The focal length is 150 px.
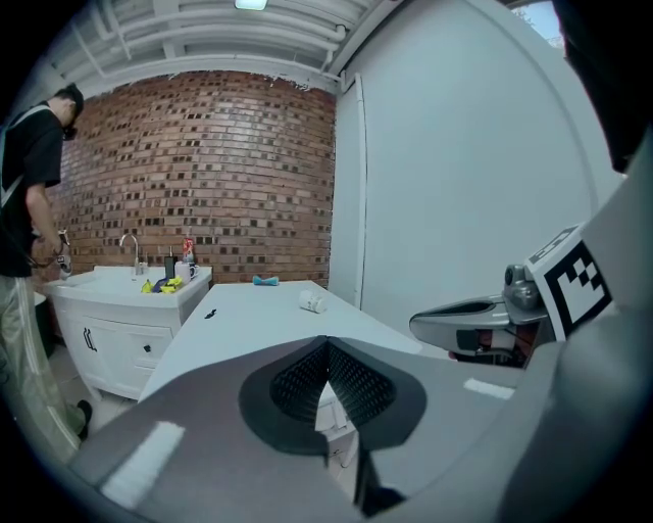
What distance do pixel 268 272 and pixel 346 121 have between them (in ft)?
4.203

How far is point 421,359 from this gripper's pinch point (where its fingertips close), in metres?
0.061

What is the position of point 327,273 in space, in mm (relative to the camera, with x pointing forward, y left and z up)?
(1199, -5, -96)

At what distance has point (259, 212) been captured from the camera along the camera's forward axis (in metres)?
0.941

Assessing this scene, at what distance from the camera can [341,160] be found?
1029mm

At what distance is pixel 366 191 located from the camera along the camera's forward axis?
79.3cm

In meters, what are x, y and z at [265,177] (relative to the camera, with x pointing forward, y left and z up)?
(0.926, 0.408, 0.566)

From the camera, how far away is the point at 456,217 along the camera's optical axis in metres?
0.402

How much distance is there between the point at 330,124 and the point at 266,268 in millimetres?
1301

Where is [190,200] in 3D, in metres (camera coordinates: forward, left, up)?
(0.741, 0.851, 0.378)

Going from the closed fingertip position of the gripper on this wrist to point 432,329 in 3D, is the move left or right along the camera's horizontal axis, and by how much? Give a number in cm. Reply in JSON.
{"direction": "right", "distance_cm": 9.7}

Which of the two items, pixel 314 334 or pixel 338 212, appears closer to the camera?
pixel 314 334

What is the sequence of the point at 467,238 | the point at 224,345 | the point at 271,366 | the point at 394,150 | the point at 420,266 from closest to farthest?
the point at 271,366 < the point at 224,345 < the point at 467,238 < the point at 420,266 < the point at 394,150

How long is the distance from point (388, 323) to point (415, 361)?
69.4cm

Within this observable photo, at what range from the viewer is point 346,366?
7.7cm

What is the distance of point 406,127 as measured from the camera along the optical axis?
0.520m

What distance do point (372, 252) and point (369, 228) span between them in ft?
0.434

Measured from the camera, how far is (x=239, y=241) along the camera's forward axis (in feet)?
2.978

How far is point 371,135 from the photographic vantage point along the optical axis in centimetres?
72.3

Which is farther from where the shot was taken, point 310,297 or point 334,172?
point 334,172

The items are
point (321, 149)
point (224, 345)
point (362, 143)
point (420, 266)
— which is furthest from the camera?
point (321, 149)

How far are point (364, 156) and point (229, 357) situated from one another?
1044 millimetres

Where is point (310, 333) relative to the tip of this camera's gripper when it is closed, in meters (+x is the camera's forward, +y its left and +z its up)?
(0.288, 0.051, -0.146)

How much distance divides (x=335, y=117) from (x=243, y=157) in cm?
88.8

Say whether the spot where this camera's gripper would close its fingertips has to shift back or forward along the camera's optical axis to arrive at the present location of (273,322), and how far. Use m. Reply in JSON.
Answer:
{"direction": "forward", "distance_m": 0.330}

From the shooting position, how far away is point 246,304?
1.781 feet

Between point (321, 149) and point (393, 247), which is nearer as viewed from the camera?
point (393, 247)
